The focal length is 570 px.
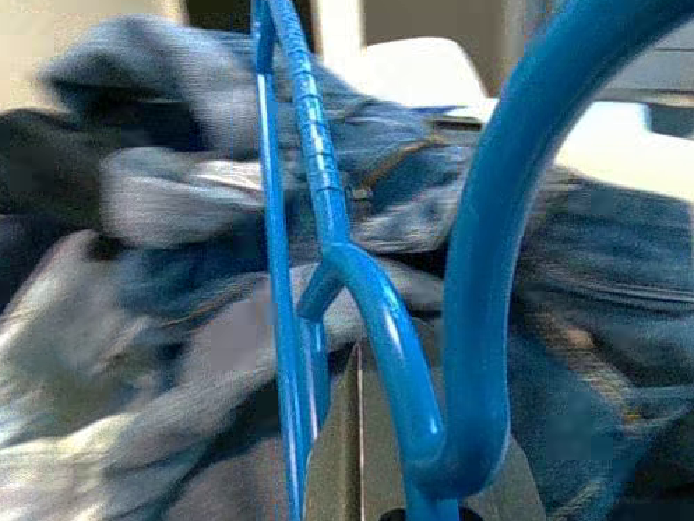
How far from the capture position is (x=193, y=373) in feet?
0.677

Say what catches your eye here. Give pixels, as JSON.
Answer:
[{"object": "blue hanger", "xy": [381, 302]}]

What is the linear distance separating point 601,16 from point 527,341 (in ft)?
0.587

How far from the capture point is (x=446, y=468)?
0.200 ft

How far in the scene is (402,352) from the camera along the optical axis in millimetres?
71

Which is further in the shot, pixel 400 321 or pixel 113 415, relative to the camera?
pixel 113 415

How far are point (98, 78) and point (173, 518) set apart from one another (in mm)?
197

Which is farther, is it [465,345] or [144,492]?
[144,492]

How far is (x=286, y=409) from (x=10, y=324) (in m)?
0.175

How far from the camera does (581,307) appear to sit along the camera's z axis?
0.693 feet

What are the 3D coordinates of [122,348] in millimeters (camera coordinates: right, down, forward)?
(-88, 34, 226)

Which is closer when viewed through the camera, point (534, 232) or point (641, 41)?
point (641, 41)

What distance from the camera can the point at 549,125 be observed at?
2.05 inches

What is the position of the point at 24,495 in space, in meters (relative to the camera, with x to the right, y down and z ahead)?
(-0.124, 0.090, 0.223)

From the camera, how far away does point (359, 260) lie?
91 mm

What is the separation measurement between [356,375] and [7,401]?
20.4cm

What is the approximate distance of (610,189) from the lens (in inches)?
8.87

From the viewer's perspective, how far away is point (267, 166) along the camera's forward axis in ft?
0.620
